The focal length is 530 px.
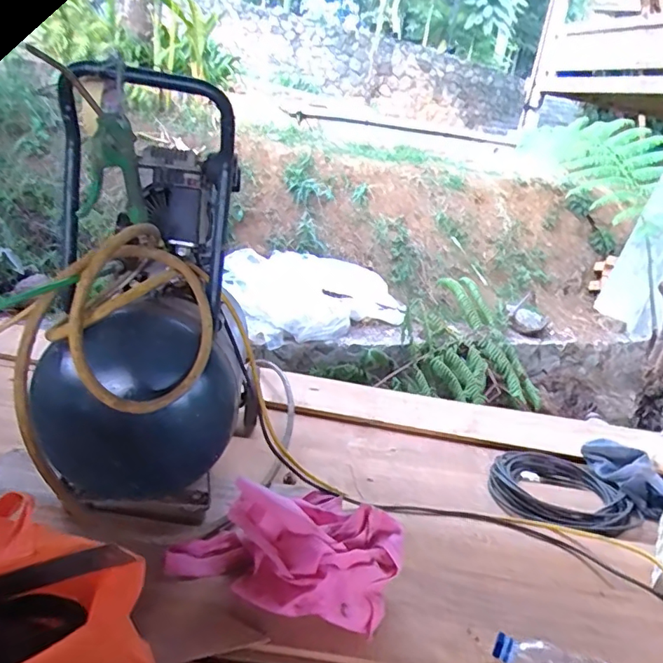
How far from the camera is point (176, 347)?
0.795m

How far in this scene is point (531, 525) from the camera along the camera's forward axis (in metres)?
1.064

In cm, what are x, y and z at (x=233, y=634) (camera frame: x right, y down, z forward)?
(-12.9, 39.7, 69.4)

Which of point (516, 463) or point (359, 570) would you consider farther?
point (516, 463)

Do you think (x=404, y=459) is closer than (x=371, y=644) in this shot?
No

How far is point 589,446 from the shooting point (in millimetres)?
1349

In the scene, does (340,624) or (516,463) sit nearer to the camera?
(340,624)

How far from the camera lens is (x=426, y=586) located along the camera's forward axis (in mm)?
821

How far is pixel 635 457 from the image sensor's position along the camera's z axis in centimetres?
121.4

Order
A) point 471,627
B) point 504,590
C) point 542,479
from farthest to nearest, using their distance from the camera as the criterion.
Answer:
point 542,479 → point 504,590 → point 471,627

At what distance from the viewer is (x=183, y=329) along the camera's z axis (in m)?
0.791

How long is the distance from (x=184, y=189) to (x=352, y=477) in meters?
0.696

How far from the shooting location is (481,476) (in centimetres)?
122.3

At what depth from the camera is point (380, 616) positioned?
2.388 feet

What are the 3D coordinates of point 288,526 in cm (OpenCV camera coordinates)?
(-6.1, 27.4, 74.4)

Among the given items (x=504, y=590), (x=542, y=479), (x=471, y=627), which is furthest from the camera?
(x=542, y=479)

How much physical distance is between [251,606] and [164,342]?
0.388 meters

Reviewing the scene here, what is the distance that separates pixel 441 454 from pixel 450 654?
62.4 centimetres

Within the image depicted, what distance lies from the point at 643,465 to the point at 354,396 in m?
0.736

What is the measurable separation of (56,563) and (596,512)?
1056 millimetres

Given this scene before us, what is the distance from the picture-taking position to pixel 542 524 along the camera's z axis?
1067 mm

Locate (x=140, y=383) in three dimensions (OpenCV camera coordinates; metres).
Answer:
(-0.286, 0.077, 0.794)

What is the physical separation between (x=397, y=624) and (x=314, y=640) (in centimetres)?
12.1
